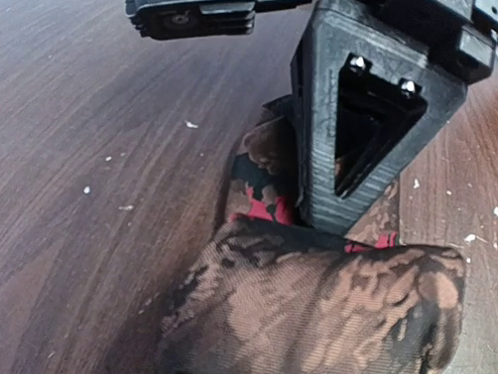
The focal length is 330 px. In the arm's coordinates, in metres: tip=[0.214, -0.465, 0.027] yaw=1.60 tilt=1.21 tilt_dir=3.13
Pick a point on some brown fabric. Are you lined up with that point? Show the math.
Brown fabric: at (299, 327)
Where the gripper would land if lowered vertically: (289, 342)
Offset right in the image: about -0.003 m
Offset up in the image: about -0.007 m, after correcting for the viewing angle (in raw pixels, the point is above the landing spot)
Image right, in the arm's axes = (cos(yaw), sin(yaw)) = (cos(1.60), sin(1.60)) = (-0.029, 1.000)
Image up, in the arm's axes = (-sin(yaw), cos(yaw)) = (-1.000, -0.029)
Move = offset right * image right + offset up * image up = -0.003 * (-0.029, 1.000) + (-0.007) * (-1.000, -0.029) = (0.007, -0.003) m
Target = tip + move = (0.214, -0.465) + (0.007, -0.003) = (0.221, -0.468) m
Length of the move = sqrt(0.007^2 + (-0.003)^2) = 0.008 m
Lined up (within 0.02 m)? 0.008 < 0.02, so yes
